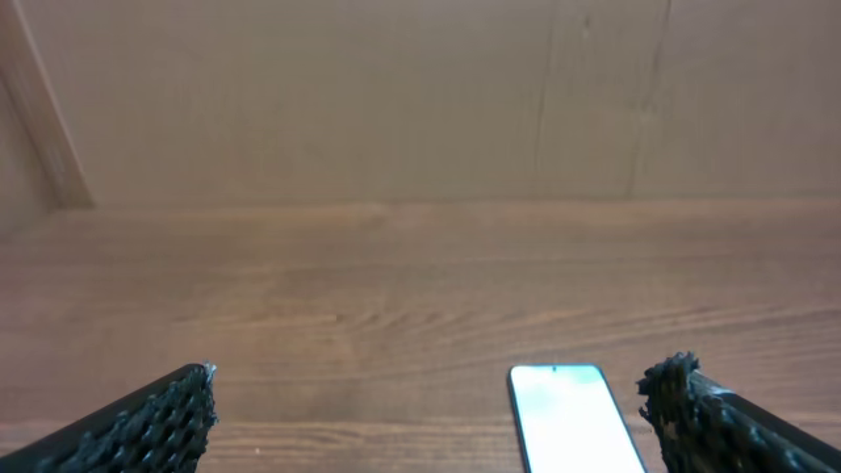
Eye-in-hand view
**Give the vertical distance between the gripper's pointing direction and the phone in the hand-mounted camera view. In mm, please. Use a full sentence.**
To bring the jaws onto the phone vertically in the wrist view, the gripper should travel 181 mm down.

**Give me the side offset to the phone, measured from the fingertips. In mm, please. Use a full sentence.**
Lining my fingers up with the phone takes a sideways move of 106 mm right.

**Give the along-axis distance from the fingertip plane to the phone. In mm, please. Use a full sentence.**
The phone lies ahead of the gripper tips, along the gripper axis, by 129 mm.

